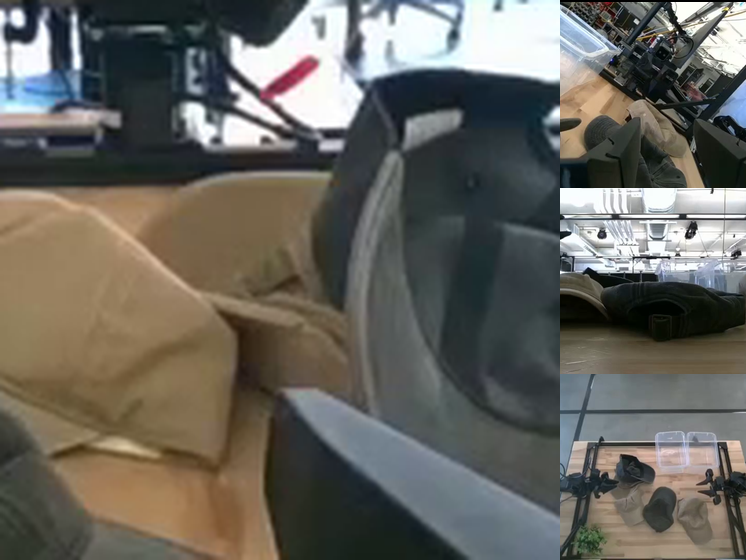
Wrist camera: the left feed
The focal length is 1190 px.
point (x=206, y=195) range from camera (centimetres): 69.4
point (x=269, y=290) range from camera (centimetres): 59.1
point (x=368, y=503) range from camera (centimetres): 9.0
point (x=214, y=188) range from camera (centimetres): 69.9
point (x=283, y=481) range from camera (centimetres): 10.7
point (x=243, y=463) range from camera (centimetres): 45.3
